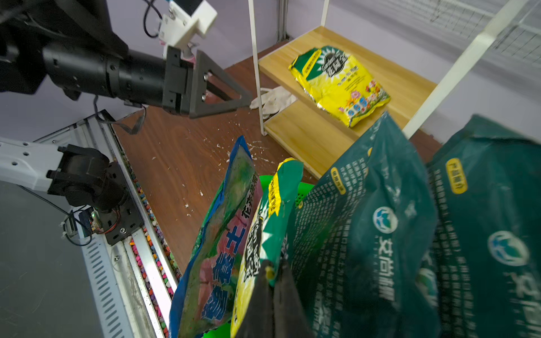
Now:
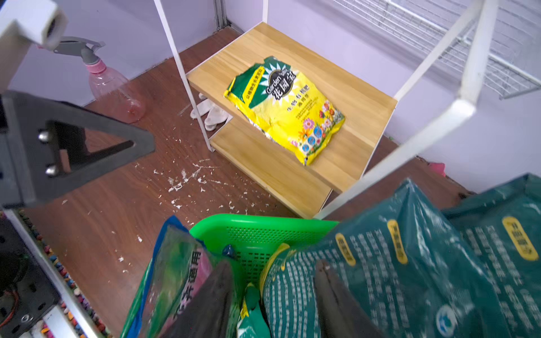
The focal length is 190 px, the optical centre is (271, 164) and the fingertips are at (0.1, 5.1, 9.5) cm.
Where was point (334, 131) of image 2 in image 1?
[378, 106]
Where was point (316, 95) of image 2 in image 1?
[363, 74]
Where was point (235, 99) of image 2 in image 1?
[296, 72]
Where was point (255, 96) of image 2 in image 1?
[312, 71]
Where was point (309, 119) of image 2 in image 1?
[356, 91]
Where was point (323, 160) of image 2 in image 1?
[364, 127]
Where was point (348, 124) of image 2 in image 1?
[393, 104]
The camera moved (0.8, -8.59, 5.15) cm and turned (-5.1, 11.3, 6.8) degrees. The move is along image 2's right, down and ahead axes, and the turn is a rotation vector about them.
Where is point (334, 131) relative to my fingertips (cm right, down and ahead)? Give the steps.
Match in image 1: (378, 106)
Lens distortion: small
Without the rotation = (378, 106) rotated by (5.1, -11.3, -6.8) degrees = (328, 83)
Parallax in y = 83 - 131 = -48 px
Pixels from centre = 83 - 164 = -81 px
Depth = (focal length · move down - pixels from centre · move ahead) / parallax = (190 · (-8.59) - (-81) · 5.15) / (-48) = (-1632.1 - (-417.15)) / (-48) = -1214.95 / (-48) = 25.3 cm
Right of the camera ≈ 8.3 cm
Down from the camera ≈ -4.1 cm
From the fingertips = (right, down, depth) - fingertips = (8.3, -4.1, 25.3) - (0.1, 5.1, 9.5) = (8.2, -9.2, 15.8) cm
If I closed now, would that point be between the fingertips? no
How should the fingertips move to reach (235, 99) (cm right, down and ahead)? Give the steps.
Match in image 1: (296, 72)
Lens distortion: small, but non-square pixels can throw off triangulation
Depth ≈ 23.4 cm
Right of the camera ≈ -4.4 cm
Down from the camera ≈ -7.5 cm
From the fingertips = (right, down, depth) - fingertips = (-4.4, -7.5, 23.4) - (0.1, 5.1, 9.5) = (-4.5, -12.6, 13.9) cm
If I closed now, would that point be between the fingertips? no
